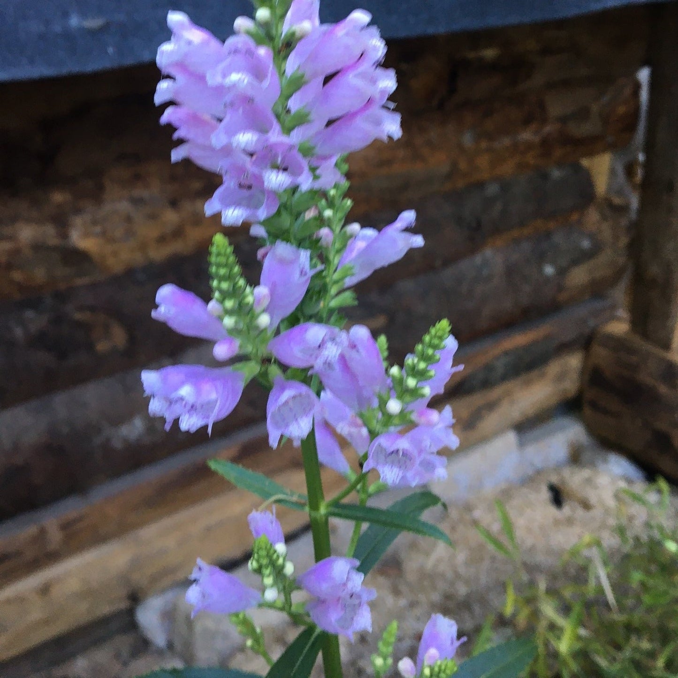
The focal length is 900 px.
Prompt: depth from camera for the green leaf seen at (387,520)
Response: I'd estimate 0.275 m.

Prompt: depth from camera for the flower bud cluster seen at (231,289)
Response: I'd estimate 0.247 m.

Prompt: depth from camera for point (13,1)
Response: I'd estimate 0.331 m.

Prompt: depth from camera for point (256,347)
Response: I'd estimate 0.258 m.

